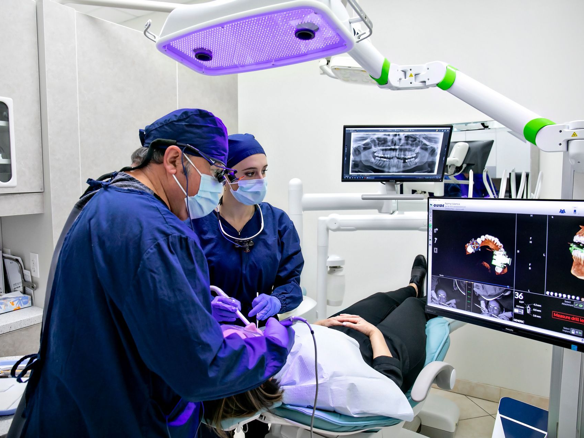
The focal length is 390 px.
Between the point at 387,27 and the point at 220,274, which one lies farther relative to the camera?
the point at 387,27

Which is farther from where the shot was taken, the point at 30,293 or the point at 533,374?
the point at 533,374

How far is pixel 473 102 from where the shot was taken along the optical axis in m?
1.23

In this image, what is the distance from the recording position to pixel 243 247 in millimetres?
1586

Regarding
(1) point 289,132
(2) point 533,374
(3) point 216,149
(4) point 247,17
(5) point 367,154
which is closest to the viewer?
(4) point 247,17

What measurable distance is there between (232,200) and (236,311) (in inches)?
22.8

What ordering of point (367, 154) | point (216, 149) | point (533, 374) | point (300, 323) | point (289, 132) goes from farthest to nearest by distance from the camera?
point (289, 132), point (533, 374), point (367, 154), point (300, 323), point (216, 149)

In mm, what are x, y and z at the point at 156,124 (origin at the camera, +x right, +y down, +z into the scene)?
(-357, -247, 999)

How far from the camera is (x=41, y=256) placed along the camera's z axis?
199cm

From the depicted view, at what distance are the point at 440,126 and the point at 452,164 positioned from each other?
469 millimetres

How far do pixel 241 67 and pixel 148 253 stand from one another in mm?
562

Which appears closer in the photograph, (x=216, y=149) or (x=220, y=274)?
(x=216, y=149)

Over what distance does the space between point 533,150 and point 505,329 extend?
1.68 metres

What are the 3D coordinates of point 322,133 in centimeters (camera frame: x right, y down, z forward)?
(23, -66, 301)

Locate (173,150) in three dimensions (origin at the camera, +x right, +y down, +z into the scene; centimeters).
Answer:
(-29, -17, 95)

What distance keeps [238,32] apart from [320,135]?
222cm

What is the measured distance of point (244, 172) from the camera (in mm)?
1619

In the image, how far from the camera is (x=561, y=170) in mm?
2370

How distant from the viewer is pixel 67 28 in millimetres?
1918

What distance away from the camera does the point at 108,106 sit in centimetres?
212

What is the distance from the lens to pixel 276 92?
10.4 ft

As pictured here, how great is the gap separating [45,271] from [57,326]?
1.45 metres

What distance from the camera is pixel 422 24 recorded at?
101 inches
